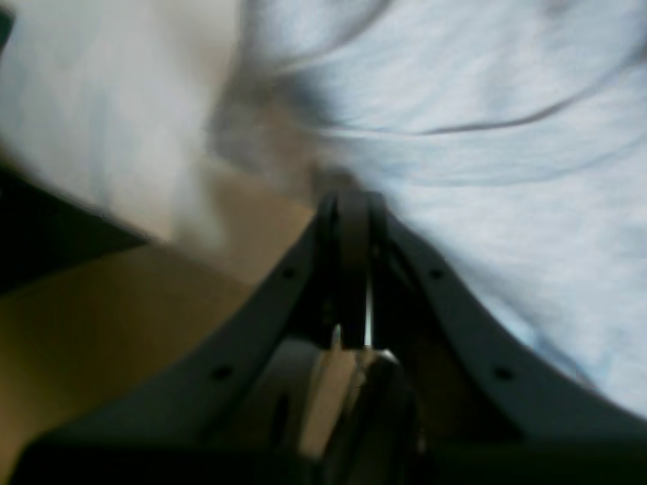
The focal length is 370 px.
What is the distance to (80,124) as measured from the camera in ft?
0.766

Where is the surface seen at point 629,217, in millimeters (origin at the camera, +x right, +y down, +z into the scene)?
(122, -10, 135)

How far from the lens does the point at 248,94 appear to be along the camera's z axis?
18.2 cm

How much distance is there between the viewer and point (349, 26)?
0.153 m

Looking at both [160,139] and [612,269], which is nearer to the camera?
[612,269]

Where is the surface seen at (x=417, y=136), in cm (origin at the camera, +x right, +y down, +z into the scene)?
(4.1, -4.6, 15.7)

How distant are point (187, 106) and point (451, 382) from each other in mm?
190

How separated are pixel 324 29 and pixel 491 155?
89 mm

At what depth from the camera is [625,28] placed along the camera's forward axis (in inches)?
4.62

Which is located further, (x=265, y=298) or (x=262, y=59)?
(x=262, y=59)

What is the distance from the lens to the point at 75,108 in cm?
23.0

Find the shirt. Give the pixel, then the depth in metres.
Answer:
(569,203), 0.142 metres

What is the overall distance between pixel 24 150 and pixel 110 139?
0.256 feet

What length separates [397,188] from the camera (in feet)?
0.549

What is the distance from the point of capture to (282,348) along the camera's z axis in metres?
0.068

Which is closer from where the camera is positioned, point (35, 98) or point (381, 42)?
point (381, 42)

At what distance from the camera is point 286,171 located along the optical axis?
0.616 feet

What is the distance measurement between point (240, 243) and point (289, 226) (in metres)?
0.035
